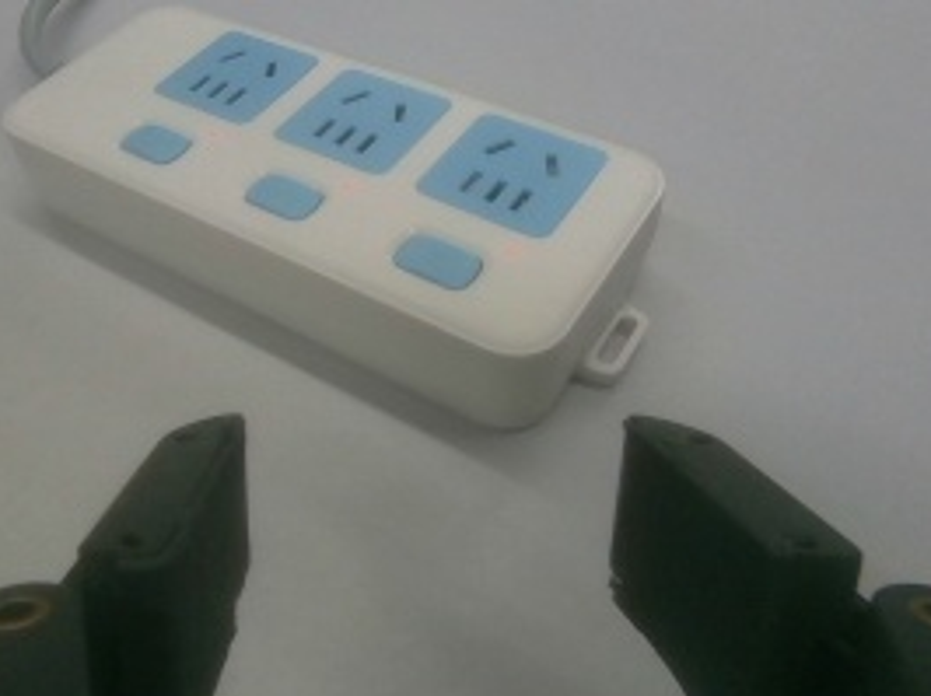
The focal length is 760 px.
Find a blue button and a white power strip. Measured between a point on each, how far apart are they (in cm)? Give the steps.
Blue button: pixel (432, 257), depth ≈ 16.3 cm
White power strip: pixel (397, 215), depth ≈ 17.1 cm
Offset across the image ≈ 1.3 cm
Depth offset = 17.1 − 16.3 = 0.8 cm
Straight-line distance = √(offset across the image² + depth offset²) = √(1.3² + 0.8²) = 1.5 cm
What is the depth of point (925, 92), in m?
0.228
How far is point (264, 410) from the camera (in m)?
0.180
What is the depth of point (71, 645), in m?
0.063
